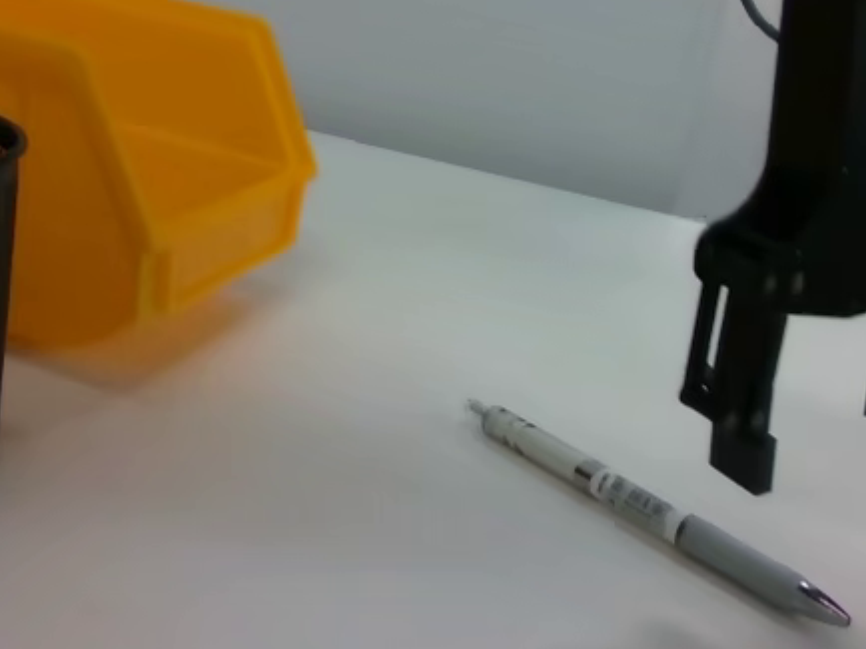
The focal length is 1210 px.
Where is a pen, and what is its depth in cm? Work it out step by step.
Pixel: (655, 510)
Edges: (470, 405), (845, 626)
Size in the image = √((845 − 470)² + (626 − 405)²) = 435 px
Actual size ≈ 14.7 cm
Distance = focal length × actual size ÷ size in the image = 1210 × 14.7 ÷ 435 = 40.9 cm
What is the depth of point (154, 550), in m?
0.348
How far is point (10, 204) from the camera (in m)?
0.341
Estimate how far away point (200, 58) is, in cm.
53.5
